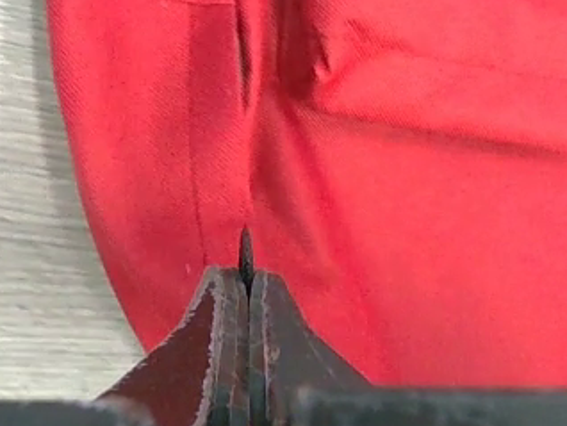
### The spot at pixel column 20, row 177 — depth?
Around 22.1 cm.

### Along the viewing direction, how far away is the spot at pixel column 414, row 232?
Around 25.6 cm.

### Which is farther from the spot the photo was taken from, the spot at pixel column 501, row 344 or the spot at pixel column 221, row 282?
The spot at pixel column 501, row 344.

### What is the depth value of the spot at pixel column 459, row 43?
Around 24.6 cm.

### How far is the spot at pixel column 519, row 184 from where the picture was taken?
Around 27.1 cm.

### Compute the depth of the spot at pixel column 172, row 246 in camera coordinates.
Around 21.7 cm.

